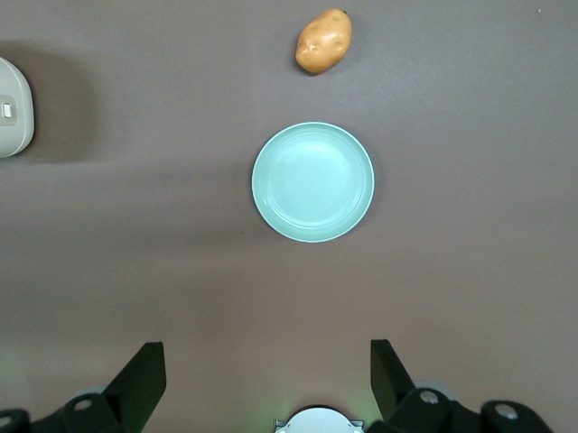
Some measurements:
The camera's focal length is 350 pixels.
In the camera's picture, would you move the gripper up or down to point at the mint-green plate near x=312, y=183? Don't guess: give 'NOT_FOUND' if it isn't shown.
up

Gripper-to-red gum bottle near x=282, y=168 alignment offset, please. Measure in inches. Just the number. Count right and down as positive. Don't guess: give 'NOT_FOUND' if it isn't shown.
NOT_FOUND

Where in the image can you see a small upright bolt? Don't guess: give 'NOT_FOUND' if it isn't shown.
NOT_FOUND

